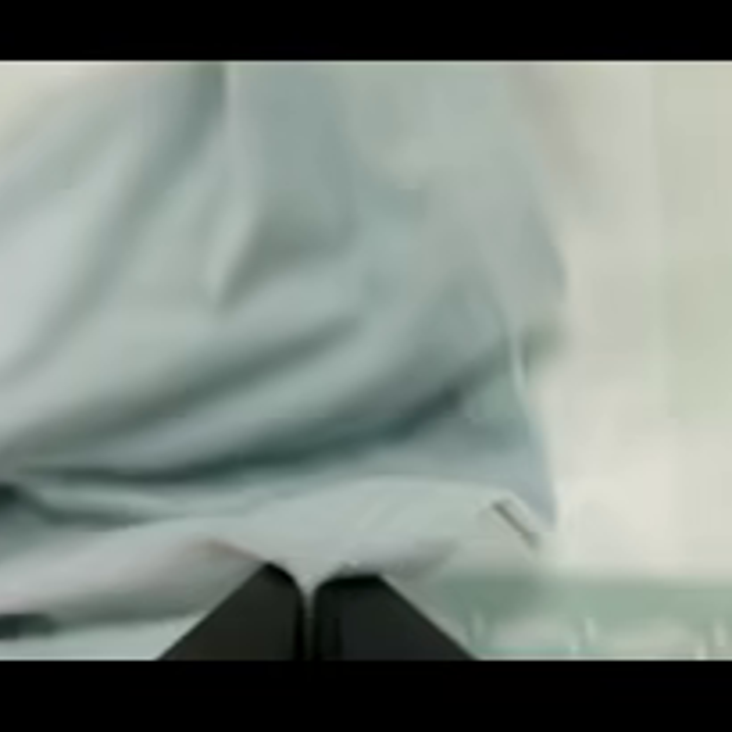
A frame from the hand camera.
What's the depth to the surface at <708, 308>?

around 22.5 cm

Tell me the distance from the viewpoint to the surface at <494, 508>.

around 25.0 cm

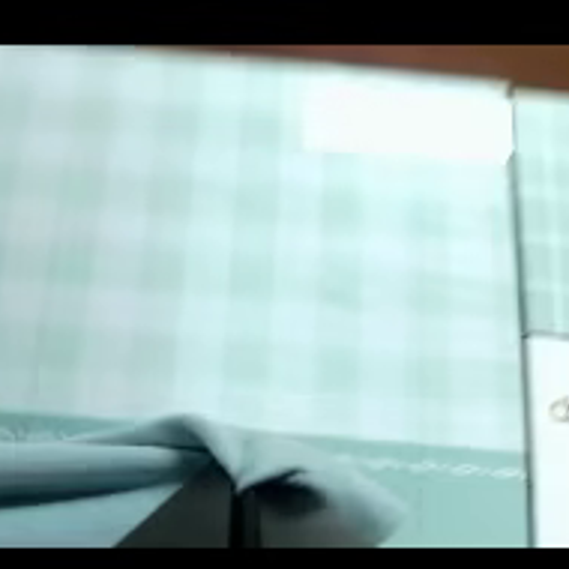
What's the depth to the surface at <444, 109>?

around 63.7 cm

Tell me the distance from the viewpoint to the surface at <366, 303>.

around 54.9 cm

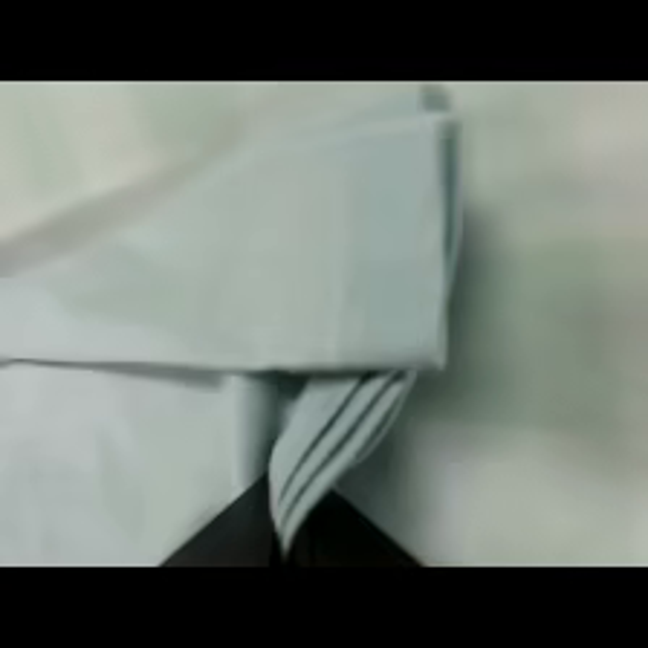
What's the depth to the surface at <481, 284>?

around 15.2 cm

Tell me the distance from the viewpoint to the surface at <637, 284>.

around 13.4 cm

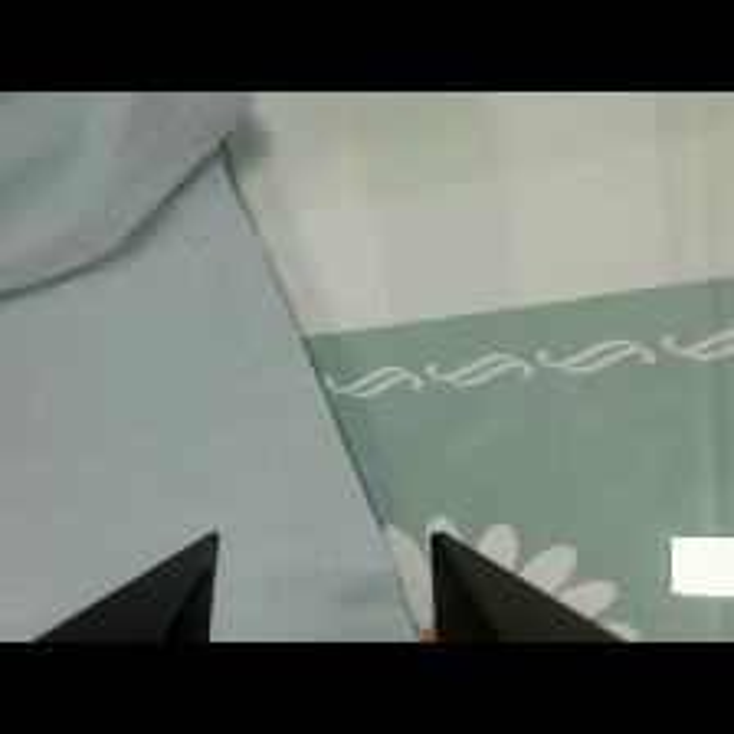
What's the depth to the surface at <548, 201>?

around 21.8 cm

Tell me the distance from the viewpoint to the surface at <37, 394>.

around 30.4 cm

